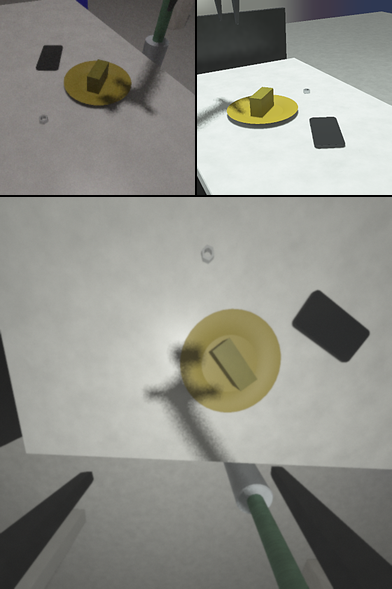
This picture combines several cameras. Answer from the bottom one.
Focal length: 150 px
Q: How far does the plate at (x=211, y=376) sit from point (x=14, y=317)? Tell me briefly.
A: 0.364 metres
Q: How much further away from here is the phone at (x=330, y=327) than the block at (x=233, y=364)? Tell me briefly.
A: About 0.039 metres further away.
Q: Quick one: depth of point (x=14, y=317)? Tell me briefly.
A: Roughly 0.267 metres from the viewpoint.
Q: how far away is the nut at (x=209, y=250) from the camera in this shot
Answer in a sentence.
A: Its depth is about 0.250 metres.
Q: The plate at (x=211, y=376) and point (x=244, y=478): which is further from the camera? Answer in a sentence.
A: It's point (x=244, y=478).
